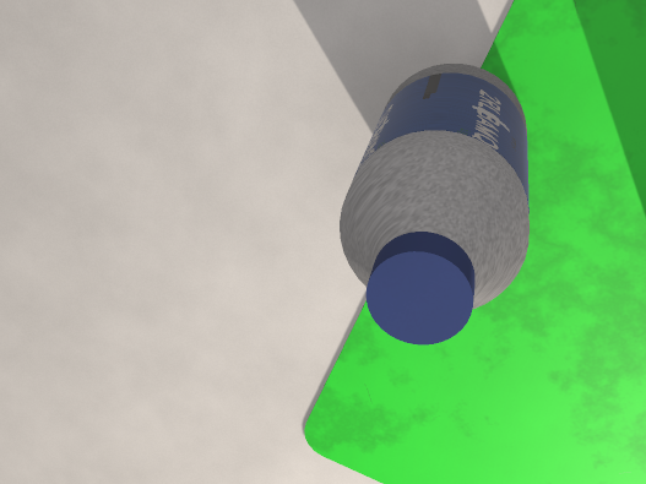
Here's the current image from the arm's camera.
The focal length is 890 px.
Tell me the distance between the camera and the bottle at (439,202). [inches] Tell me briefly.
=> It's 10.4 inches away.
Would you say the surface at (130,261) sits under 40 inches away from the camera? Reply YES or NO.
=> YES
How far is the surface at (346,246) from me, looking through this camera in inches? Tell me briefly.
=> I'd estimate 11.5 inches.
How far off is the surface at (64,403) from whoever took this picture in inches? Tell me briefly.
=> The depth is 19.2 inches.
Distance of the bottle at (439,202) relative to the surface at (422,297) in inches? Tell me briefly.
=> Best guess: 1.2 inches.
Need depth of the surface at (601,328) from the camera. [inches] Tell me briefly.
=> Estimated at 15.8 inches.
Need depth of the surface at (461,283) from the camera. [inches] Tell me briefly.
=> 9.7 inches from the camera.
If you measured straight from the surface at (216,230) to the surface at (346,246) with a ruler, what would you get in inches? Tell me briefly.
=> It's about 5.6 inches.
